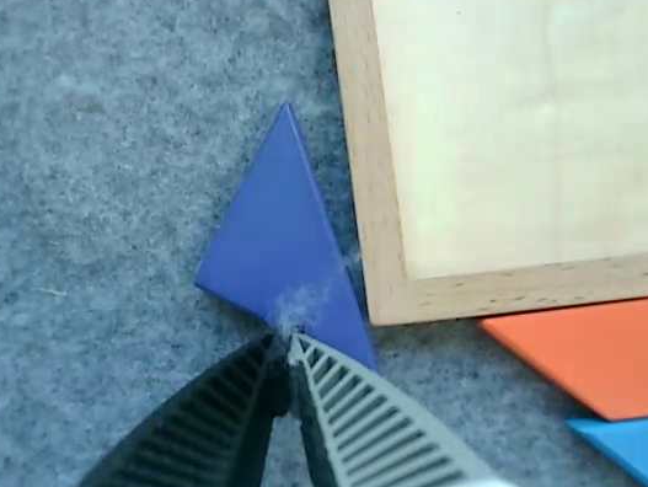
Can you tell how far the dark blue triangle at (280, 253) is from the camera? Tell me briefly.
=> Roughly 12.1 centimetres from the viewpoint.
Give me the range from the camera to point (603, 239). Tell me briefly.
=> Roughly 12.3 centimetres from the viewpoint.
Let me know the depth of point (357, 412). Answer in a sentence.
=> Point (357, 412) sits about 9.6 centimetres away.
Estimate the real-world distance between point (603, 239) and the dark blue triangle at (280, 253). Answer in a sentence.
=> I get 7.0 centimetres.
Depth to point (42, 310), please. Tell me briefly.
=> About 13.1 centimetres from the camera.
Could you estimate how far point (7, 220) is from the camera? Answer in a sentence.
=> That's 13.4 centimetres.
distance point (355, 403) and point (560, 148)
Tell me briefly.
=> Straight line: 7.4 centimetres.
